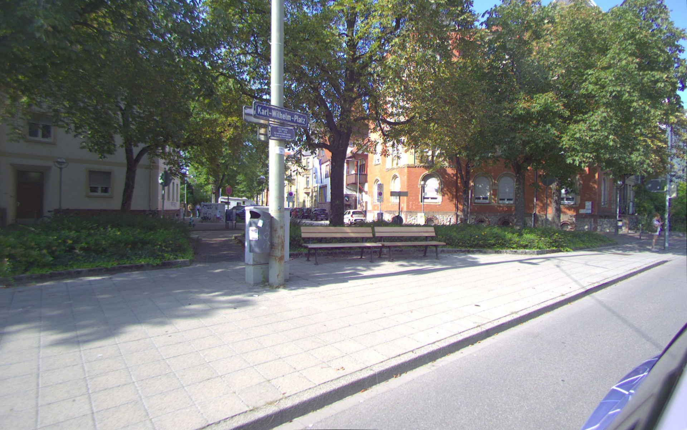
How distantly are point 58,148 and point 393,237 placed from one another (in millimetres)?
22198

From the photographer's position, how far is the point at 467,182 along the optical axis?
27.9 metres

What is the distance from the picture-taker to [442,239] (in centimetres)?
1173

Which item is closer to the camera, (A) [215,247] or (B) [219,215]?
(A) [215,247]

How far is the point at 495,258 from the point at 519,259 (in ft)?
2.47

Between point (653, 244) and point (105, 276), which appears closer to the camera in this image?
point (105, 276)

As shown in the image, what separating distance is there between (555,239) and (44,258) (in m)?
14.6

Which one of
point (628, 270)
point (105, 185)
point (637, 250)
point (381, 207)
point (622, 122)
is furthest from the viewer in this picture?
point (381, 207)

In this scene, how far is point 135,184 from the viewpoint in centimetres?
2442

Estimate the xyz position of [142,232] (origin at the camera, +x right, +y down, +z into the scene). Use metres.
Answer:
(-4.51, 0.48, 8.16)

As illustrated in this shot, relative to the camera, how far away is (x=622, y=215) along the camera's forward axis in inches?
1086

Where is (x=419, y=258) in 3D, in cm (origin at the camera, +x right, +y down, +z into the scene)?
(216, 124, 950)

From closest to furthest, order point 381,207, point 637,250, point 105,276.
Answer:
1. point 105,276
2. point 637,250
3. point 381,207

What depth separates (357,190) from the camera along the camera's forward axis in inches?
2097

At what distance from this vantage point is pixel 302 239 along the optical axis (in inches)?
380

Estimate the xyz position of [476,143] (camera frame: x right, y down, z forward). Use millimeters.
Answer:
(6312, -2954, 16319)

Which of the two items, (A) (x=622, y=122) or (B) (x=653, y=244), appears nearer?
(A) (x=622, y=122)

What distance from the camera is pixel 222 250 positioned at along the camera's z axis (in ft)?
34.7

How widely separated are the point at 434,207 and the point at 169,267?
2671 centimetres

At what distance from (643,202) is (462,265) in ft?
100

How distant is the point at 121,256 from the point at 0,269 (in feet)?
5.65

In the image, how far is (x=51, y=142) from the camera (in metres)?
21.5

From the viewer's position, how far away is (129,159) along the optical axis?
20.6 meters
